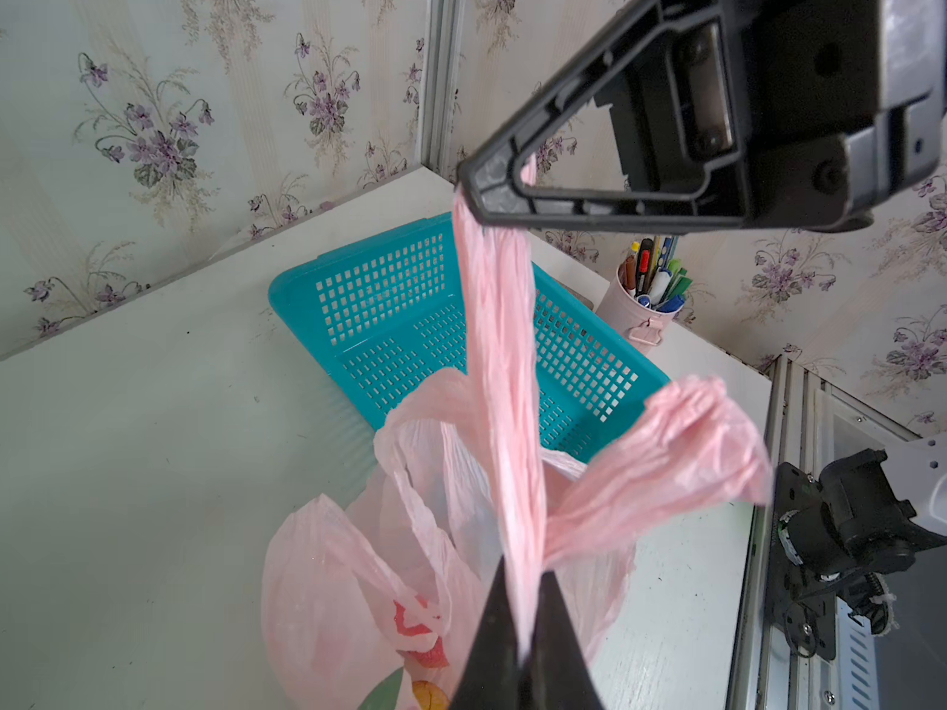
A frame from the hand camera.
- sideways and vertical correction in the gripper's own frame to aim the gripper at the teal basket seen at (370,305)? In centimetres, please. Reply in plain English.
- The sideways and vertical offset from the gripper's axis to the teal basket seen at (370,305) is 18.3 centimeters left and 9.1 centimeters down.
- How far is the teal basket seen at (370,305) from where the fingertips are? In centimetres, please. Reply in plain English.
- From the fingertips, the distance to the teal basket comes to 43.3 centimeters.
